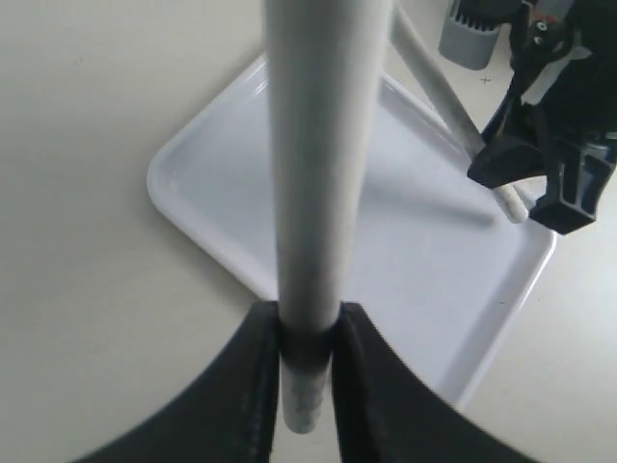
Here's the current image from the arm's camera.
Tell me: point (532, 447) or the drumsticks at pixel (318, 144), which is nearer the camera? drumsticks at pixel (318, 144)
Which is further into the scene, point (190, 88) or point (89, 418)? point (190, 88)
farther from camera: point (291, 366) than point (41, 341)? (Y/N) N.
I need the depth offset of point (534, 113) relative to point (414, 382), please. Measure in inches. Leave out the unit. 6.7
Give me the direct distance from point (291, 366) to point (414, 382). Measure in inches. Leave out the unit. 1.5
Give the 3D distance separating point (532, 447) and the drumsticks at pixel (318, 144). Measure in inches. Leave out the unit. 13.5
